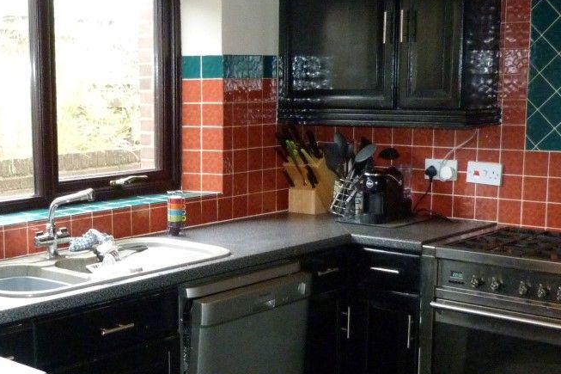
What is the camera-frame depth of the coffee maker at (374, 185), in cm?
385.5
